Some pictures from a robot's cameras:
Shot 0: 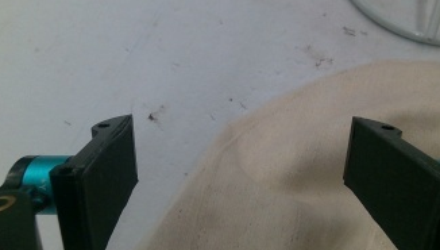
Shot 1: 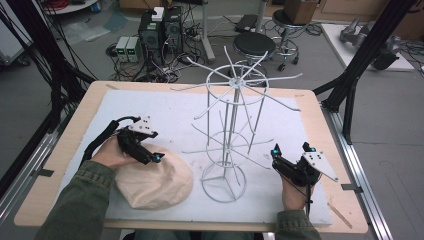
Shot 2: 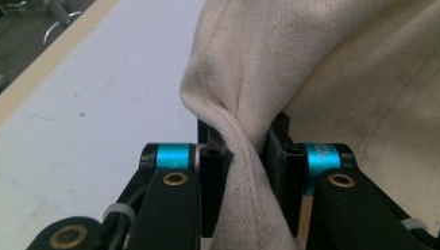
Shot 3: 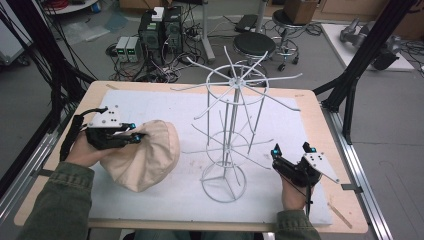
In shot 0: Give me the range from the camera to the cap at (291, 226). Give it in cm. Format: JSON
{"value_cm": 15.2}
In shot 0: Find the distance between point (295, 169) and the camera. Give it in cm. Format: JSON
{"value_cm": 16.2}
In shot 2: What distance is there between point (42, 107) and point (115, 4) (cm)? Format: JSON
{"value_cm": 18.8}
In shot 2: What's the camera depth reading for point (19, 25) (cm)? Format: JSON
{"value_cm": 168.5}
